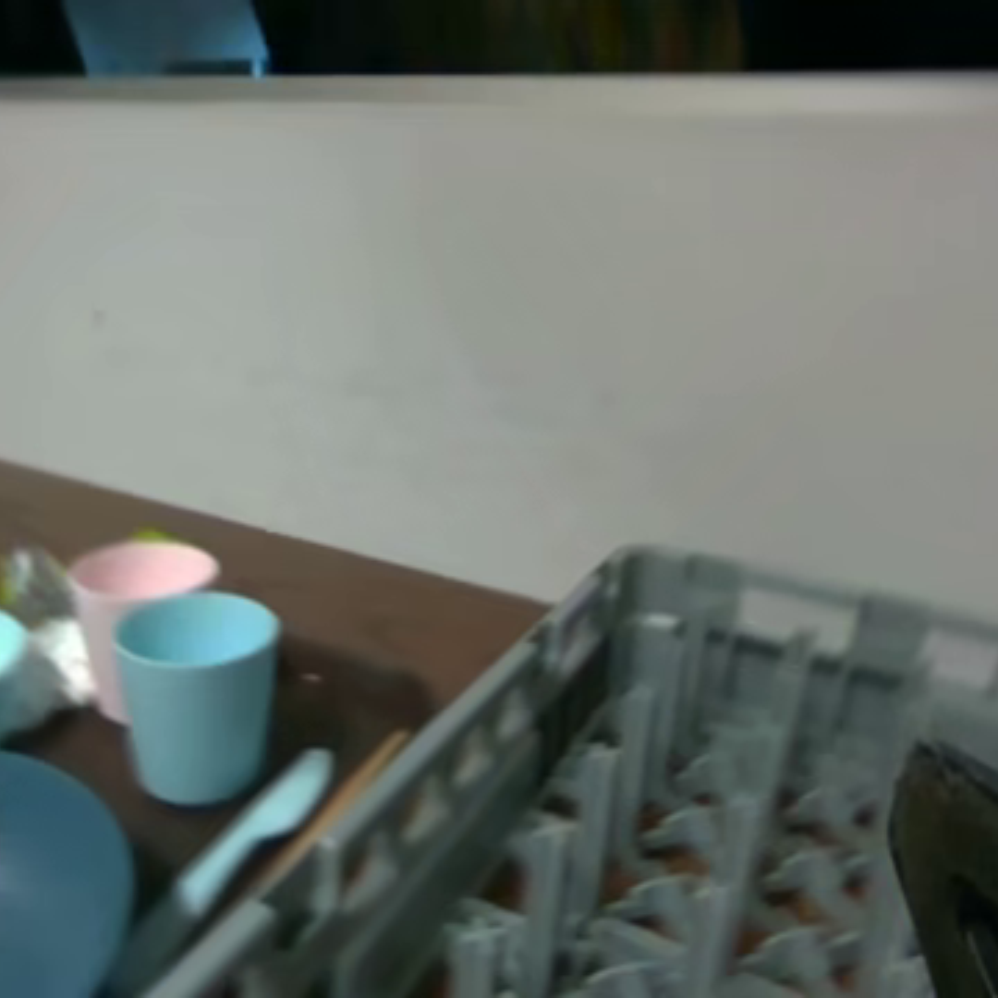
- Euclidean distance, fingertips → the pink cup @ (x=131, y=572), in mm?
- About 445 mm from the pink cup @ (x=131, y=572).
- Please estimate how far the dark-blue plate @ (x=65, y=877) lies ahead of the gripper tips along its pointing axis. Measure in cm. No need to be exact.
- Roughly 18 cm.
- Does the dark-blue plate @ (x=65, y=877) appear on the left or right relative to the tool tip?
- Left, that's it.
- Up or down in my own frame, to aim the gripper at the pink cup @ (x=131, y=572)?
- In the end effector's frame, the vertical direction toward the pink cup @ (x=131, y=572) is down.
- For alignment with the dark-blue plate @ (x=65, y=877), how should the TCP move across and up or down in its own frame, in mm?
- The gripper should go 145 mm to the left and 209 mm down.
